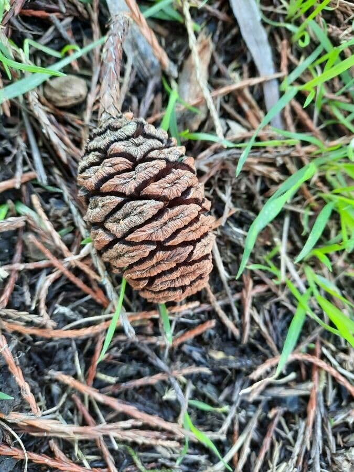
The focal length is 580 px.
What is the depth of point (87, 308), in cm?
18.5
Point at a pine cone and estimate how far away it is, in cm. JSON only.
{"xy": [147, 208], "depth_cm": 15.7}
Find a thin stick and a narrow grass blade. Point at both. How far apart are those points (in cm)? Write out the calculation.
Thin stick: at (119, 405), depth ≈ 17.6 cm
Narrow grass blade: at (270, 215), depth ≈ 17.9 cm
Gap across the image ≈ 7.5 cm
Depth gap = 17.9 - 17.6 = 0.3 cm
Distance = sqrt(gap across the image^2 + depth gap^2) = sqrt(7.5^2 + 0.3^2) = 7.5 cm
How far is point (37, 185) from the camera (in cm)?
18.5
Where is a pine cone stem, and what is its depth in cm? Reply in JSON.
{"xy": [112, 68], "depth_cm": 17.1}
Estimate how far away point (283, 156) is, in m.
0.192
